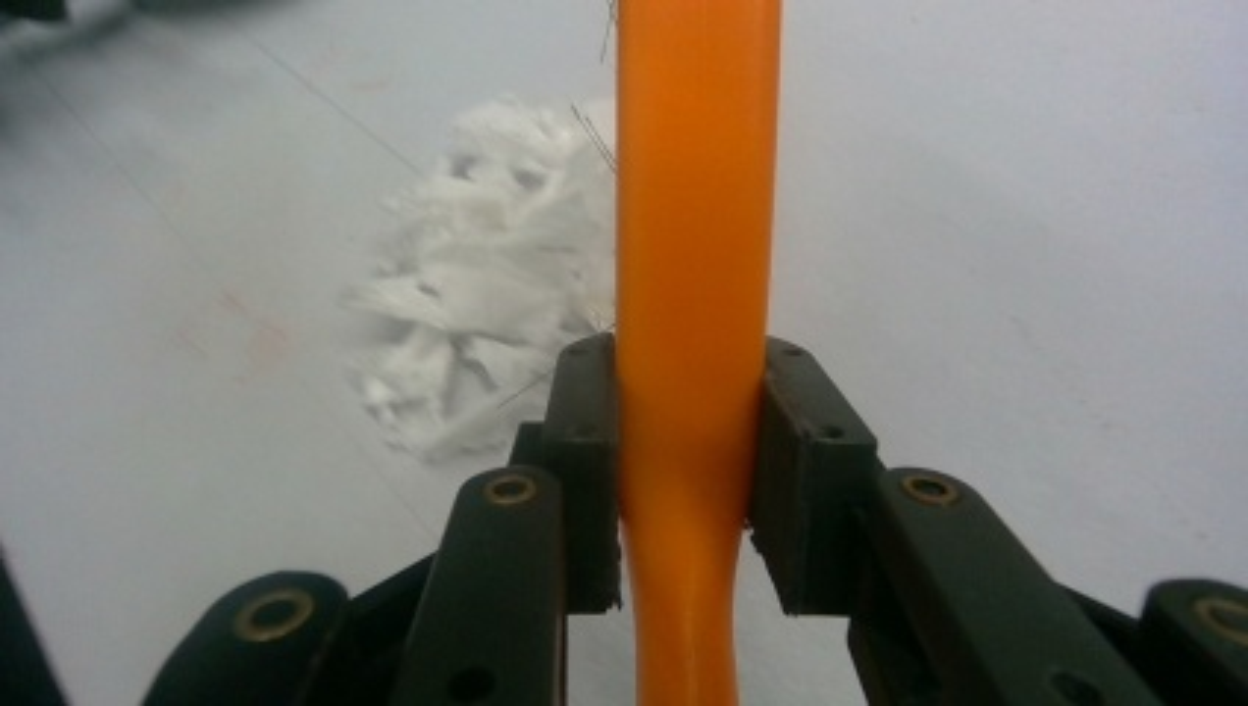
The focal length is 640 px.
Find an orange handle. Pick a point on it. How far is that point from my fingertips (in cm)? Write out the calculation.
Where the fingertips would meet: pixel (673, 389), depth ≈ 11.2 cm
Orange handle: pixel (699, 45), depth ≈ 8.0 cm
Forward = object depth - fingertip depth = 8.0 - 11.2 = -3.2 cm
Right of the fingertips ≈ 0.1 cm
Down from the fingertips ≈ -4.5 cm
Distance = sqrt(forward^2 + right^2 + down^2) = sqrt((-3.2)^2 + 0.1^2 + (-4.5)^2) = 5.5 cm
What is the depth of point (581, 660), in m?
0.18
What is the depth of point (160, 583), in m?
0.20
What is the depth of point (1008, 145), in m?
0.24
